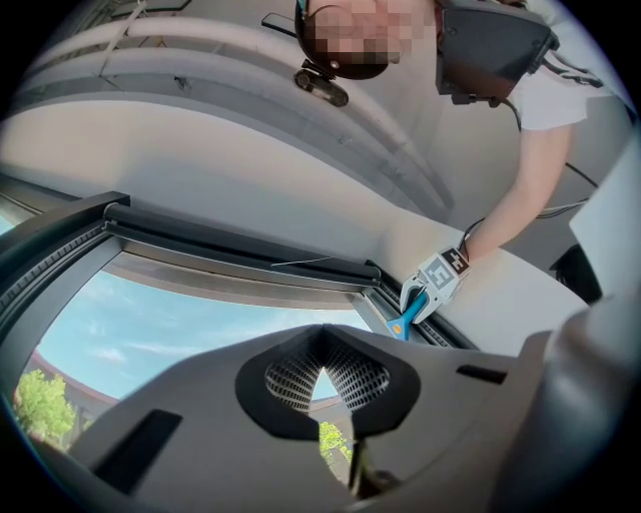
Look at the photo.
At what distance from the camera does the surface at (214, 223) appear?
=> 35.6 centimetres
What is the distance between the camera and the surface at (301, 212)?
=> 44.3 centimetres
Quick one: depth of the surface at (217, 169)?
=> 30.0 centimetres
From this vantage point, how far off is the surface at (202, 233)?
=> 29.3 centimetres
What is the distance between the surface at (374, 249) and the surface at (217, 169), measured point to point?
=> 61.4 centimetres
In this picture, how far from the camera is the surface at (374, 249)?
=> 63.0 centimetres
